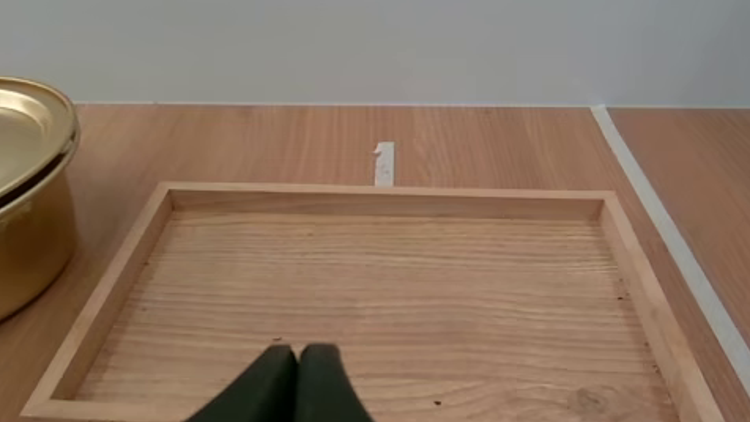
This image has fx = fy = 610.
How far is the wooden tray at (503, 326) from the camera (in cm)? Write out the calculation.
Actual size ≈ 26.1 cm
Edge pixels: (79, 317), (684, 339)
Size in the image = √((684 - 79)² + (339 - 317)²) = 605 px
Distance from the camera = focal length × actual size / size in the image = 610 × 26.1 / 605 = 26.3 cm
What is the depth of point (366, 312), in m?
0.290
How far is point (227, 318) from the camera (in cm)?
28.7
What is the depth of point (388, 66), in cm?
46.6
